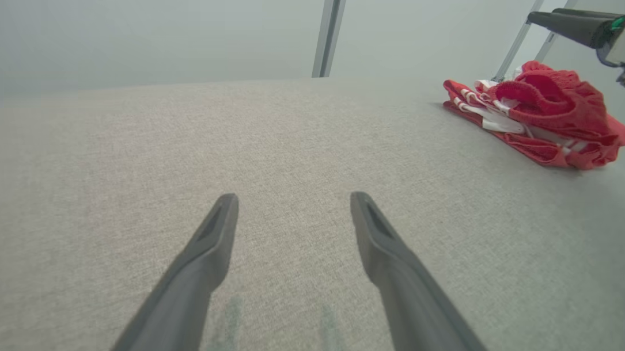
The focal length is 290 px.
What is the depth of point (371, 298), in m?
0.154
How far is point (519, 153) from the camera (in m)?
0.329
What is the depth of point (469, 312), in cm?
16.0
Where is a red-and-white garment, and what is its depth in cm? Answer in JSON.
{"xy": [552, 105], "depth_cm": 30.5}
